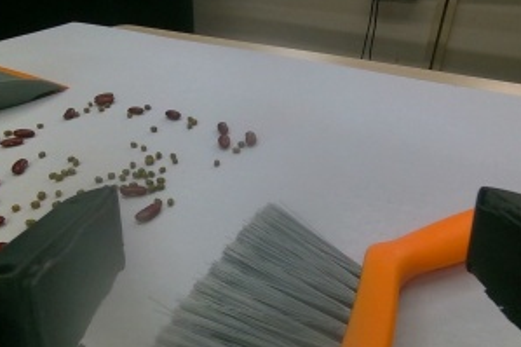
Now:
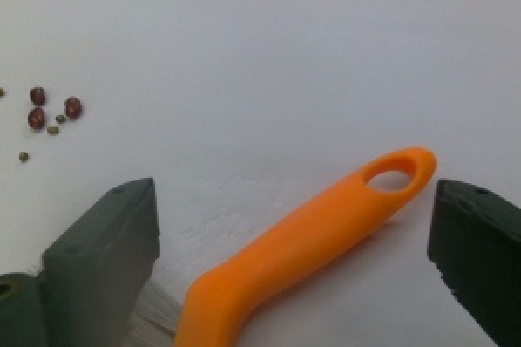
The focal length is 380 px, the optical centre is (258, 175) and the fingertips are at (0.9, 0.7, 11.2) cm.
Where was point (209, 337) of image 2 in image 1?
[383, 283]
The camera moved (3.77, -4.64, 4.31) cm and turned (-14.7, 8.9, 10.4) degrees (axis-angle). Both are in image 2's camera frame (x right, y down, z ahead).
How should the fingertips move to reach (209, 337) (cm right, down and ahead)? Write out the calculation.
Match in image 1: (383, 283)
Lens distortion: small
Without the rotation = (383, 283) rotated by (14.7, -8.9, -10.4) degrees = (325, 164)
Shift in y = 164 − 337 = -173 px
Pixels from centre = 164 − 175 = -11 px
Depth = (focal length × move down − pixels from centre × move ahead) ÷ shift = (380 × (-4.64) − (-11) × 4.31) ÷ (-173) = (-1763.2 − (-47.41)) ÷ (-173) = -1715.79 ÷ (-173) = 9.9 cm
Right of the camera = (x − centre x) × depth ÷ focal length = (209 − 258) × 9.9 ÷ 380 = -1.3 cm
Down from the camera = (y − centre y) × depth ÷ focal length = (337 − 175) × 9.9 ÷ 380 = 4.2 cm
Offset = (right, down, depth) − fingertips = (-1.3, 4.2, 9.9) − (0.9, 0.7, 11.2) = (-2.2, 3.5, -1.3) cm
Would the fingertips close on that exact spot? no
